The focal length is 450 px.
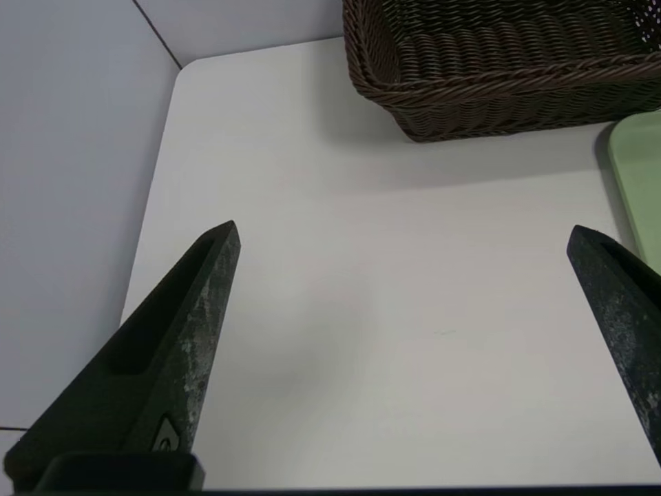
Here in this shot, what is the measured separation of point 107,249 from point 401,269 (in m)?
0.264

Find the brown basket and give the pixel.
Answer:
[551,63]

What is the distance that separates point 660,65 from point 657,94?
0.196 feet

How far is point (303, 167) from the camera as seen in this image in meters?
0.431

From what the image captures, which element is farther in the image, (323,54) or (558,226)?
(323,54)

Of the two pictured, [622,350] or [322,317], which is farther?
[322,317]

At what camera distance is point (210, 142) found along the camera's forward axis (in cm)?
47.4

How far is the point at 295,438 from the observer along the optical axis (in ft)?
1.057

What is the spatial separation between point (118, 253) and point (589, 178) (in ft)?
1.395

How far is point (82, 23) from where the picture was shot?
40.5cm

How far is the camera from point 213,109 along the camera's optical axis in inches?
19.50

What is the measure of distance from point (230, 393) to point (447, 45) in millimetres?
384

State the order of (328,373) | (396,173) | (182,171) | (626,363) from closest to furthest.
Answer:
(626,363)
(328,373)
(396,173)
(182,171)

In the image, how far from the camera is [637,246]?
0.313 meters

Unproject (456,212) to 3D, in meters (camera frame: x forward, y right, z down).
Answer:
(0.370, 0.108, -0.030)

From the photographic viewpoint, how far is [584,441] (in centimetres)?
27.4

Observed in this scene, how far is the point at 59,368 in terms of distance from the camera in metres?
0.357

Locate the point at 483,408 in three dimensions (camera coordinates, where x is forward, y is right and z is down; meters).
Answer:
(0.298, 0.106, 0.111)
